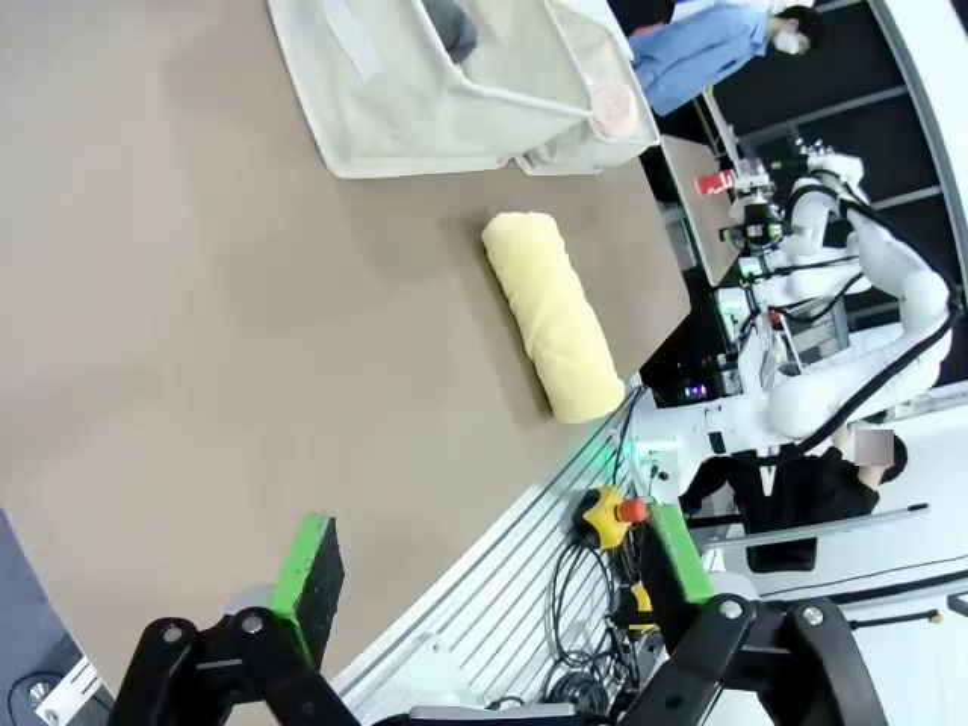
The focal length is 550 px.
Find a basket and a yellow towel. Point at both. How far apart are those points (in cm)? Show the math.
Basket: at (439, 91), depth ~ 34.5 cm
Yellow towel: at (552, 315), depth ~ 52.4 cm
Offset across the image ~ 17.0 cm
Depth offset = 52.4 - 34.5 = 17.9 cm
Straight-line distance = sqrt(offset across the image**2 + depth offset**2) = sqrt(17.0**2 + 17.9**2) = 24.7 cm
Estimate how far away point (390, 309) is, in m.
0.428
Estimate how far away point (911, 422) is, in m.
3.113
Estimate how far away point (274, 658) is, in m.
0.085
